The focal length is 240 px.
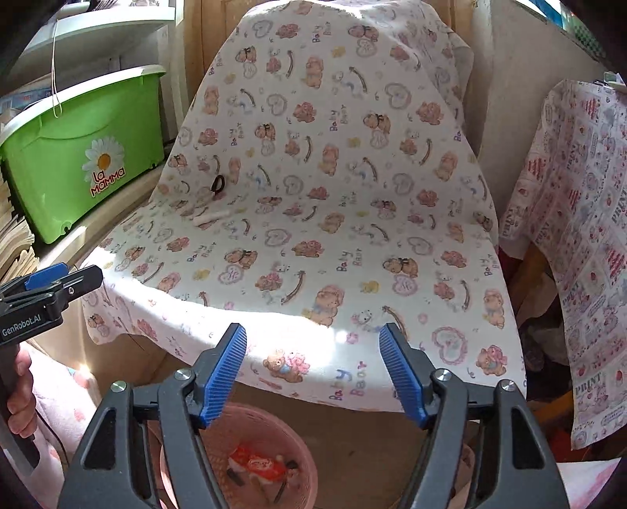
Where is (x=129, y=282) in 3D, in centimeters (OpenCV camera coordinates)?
(-21.3, 2.2, 21.9)

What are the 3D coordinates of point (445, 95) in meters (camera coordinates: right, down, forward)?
(0.228, -0.291, 0.292)

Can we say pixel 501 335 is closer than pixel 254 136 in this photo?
Yes

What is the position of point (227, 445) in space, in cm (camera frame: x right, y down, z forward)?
(-18.2, 38.4, 37.8)

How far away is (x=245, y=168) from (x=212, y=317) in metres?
0.27

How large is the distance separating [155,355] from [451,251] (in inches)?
28.50

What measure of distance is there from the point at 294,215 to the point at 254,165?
13.1cm

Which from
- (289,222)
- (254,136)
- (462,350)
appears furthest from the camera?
(254,136)

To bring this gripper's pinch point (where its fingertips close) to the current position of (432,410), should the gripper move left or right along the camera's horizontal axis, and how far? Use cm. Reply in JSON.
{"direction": "right", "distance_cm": 3.7}

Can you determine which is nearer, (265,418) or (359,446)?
(265,418)

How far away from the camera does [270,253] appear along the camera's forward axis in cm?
25.3

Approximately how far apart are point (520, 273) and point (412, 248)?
398mm

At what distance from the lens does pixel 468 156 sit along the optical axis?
0.24 m

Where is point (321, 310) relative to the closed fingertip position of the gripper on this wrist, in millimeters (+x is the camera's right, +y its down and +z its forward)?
(6, 2, 67)

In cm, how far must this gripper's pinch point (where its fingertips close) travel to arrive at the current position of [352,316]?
6.9

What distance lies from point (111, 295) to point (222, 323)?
6.89 inches

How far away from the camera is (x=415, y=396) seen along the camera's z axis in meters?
0.07

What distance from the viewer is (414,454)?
1.261ft

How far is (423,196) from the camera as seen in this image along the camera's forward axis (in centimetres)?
32.2

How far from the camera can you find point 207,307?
0.20 meters

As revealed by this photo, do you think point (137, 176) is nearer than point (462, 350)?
No

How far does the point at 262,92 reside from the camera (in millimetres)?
278

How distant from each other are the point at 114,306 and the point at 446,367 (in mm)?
363

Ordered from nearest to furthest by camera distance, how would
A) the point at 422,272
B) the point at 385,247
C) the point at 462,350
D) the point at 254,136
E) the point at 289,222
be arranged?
the point at 462,350, the point at 422,272, the point at 385,247, the point at 289,222, the point at 254,136

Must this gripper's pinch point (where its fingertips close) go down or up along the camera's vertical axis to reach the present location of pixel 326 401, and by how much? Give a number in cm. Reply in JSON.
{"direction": "down", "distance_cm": 6.9}

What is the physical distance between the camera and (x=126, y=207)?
383mm

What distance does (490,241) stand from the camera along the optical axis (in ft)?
0.83
